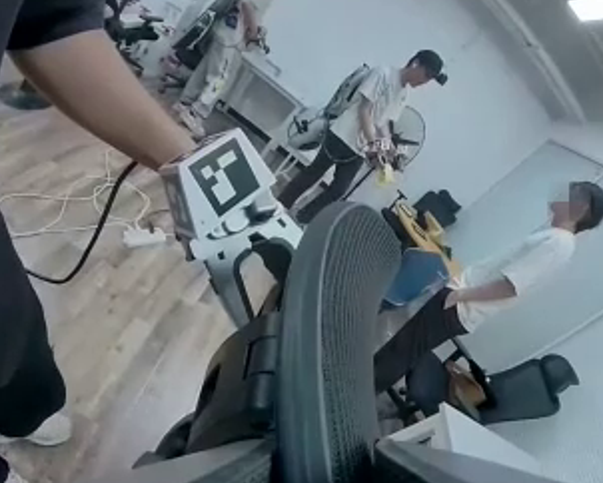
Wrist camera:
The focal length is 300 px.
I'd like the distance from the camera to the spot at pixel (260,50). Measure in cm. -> 292.2
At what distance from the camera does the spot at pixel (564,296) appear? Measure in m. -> 1.529
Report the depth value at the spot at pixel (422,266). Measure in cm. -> 192.0
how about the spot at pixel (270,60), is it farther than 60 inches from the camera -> Yep.
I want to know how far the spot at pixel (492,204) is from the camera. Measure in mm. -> 2803
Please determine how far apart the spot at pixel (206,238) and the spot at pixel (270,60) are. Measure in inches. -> 132.8
